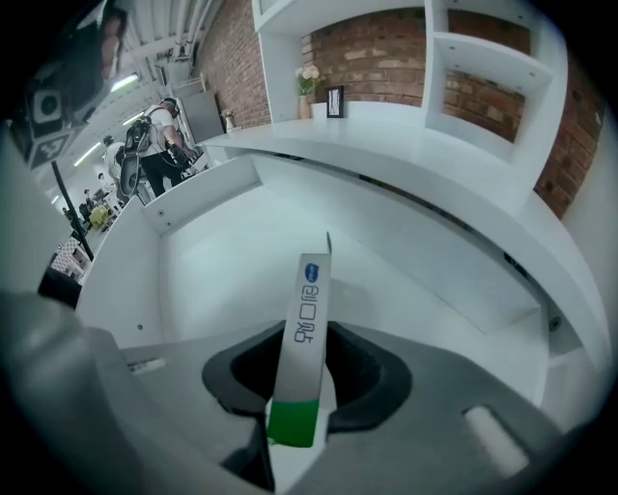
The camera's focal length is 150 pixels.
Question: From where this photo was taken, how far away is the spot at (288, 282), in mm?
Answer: 167 millimetres

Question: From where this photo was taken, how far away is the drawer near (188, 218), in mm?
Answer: 284 millimetres

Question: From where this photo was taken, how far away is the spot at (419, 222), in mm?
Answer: 114 millimetres

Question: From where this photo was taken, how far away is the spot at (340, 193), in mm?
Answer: 172 millimetres

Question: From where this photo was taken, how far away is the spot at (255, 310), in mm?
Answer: 147 millimetres

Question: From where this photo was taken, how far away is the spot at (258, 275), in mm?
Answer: 176 millimetres

